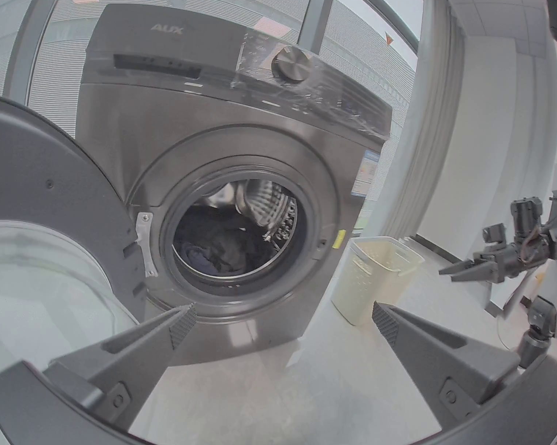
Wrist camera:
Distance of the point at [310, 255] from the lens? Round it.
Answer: ~47 cm
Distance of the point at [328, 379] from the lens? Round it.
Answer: ~54 cm
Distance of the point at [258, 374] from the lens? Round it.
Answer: ~53 cm
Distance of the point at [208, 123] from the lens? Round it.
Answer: ~24 cm
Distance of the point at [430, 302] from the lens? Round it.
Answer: ~103 cm
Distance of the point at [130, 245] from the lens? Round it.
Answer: ~22 cm
